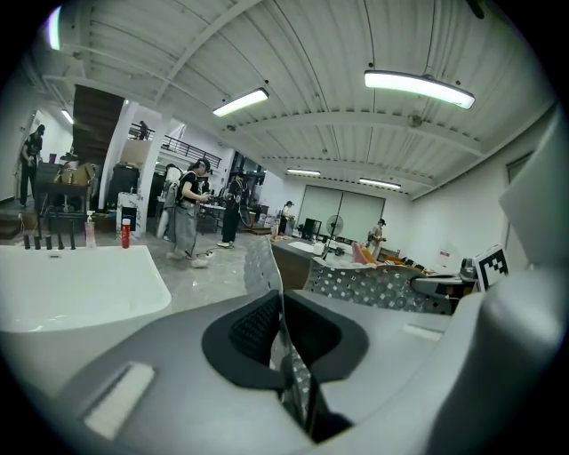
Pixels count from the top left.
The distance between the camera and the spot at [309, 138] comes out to 9.2 feet.
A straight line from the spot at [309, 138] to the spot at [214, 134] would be 8.0 feet long.
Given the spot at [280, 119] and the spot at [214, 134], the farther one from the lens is the spot at [214, 134].
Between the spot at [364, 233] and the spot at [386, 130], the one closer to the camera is the spot at [386, 130].
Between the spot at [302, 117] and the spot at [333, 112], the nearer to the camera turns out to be the spot at [333, 112].
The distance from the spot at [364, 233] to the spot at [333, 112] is 13.4 feet.
